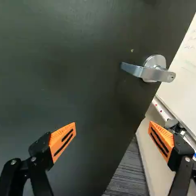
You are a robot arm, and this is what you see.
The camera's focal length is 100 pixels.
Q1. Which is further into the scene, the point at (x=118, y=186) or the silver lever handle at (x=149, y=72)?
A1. That's the point at (x=118, y=186).

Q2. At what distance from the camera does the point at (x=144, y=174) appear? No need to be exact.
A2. Looks like 924 mm.

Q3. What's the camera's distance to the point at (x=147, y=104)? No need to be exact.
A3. Approximately 366 mm.

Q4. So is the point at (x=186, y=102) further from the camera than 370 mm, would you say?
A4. Yes

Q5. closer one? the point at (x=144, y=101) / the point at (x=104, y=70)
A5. The nearer one is the point at (x=104, y=70).

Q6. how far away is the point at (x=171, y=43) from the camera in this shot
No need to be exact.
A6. Maybe 264 mm.

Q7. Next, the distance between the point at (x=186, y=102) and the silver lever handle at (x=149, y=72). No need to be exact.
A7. That's roughly 630 mm.

